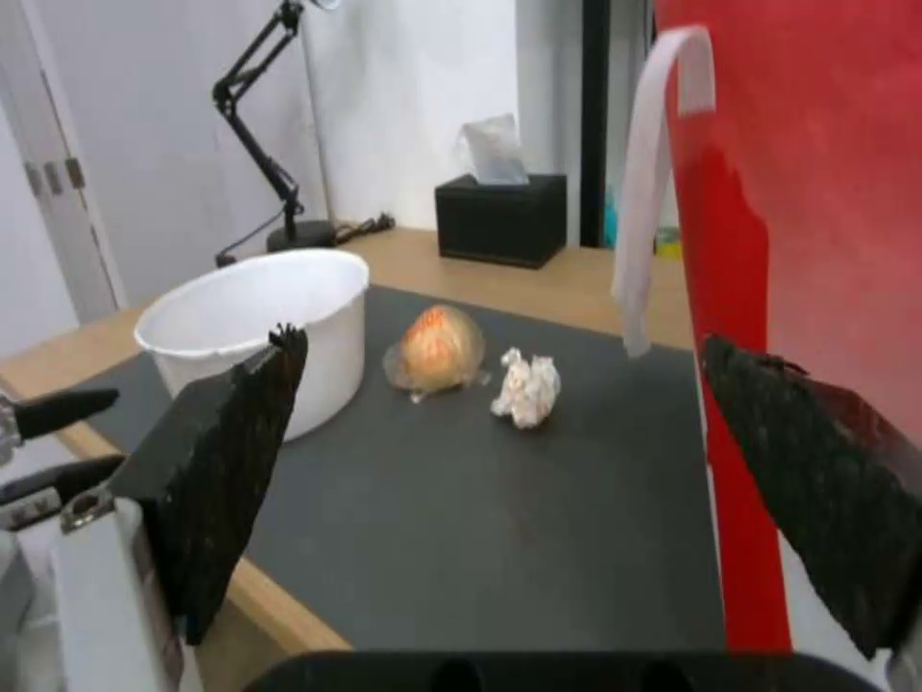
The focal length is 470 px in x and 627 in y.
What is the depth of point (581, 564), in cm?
31.8
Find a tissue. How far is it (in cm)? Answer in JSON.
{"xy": [529, 392], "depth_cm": 41.7}
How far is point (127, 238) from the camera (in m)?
1.087
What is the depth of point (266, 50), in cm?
101.0
